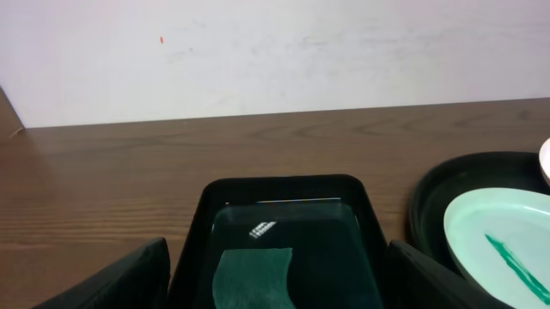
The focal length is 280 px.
Q1. Cutting the print down the middle and keeping only the right piece, would you still have most of the plate located at (497,217)?
A1. yes

Q2. Would the test x < width / 2 evaluate to true for the plate located at (497,217)?
A2. no

